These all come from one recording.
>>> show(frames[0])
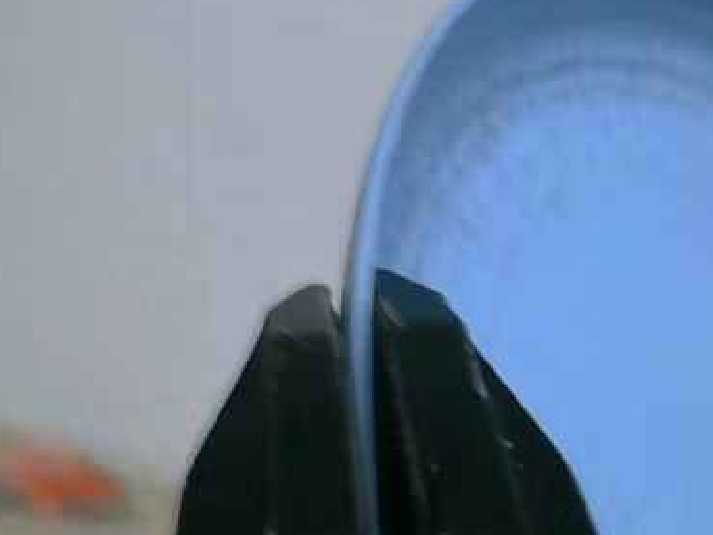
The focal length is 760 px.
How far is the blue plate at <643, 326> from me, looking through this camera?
about 6 inches
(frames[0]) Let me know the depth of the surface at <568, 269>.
about 6 inches
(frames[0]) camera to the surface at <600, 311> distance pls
about 6 inches
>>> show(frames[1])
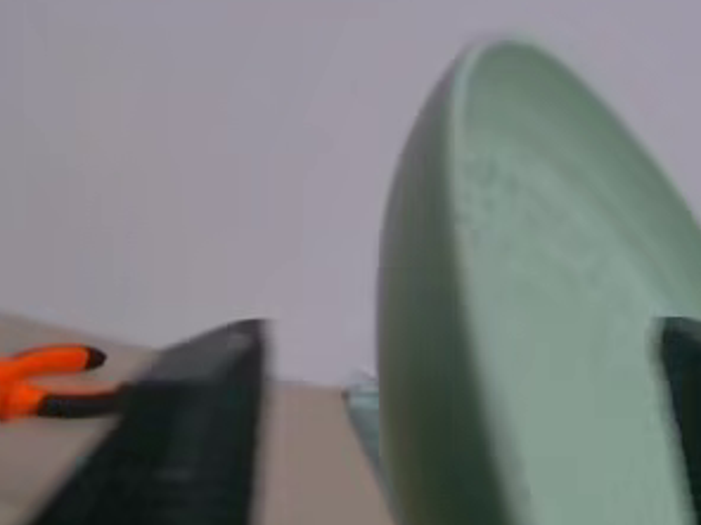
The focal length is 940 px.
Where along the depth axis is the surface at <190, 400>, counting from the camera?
about 3 inches
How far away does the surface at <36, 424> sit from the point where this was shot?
about 19 inches
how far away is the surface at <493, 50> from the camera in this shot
about 7 inches
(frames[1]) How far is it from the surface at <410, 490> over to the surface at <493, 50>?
about 4 inches
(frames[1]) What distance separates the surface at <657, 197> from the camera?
about 10 inches
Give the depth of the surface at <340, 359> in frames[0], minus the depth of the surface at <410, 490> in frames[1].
-1 inch
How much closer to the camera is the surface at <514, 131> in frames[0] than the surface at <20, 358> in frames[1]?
15 inches
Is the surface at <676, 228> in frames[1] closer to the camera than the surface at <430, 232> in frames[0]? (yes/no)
no
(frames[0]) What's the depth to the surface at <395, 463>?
about 3 inches
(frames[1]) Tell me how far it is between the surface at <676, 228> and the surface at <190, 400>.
about 8 inches
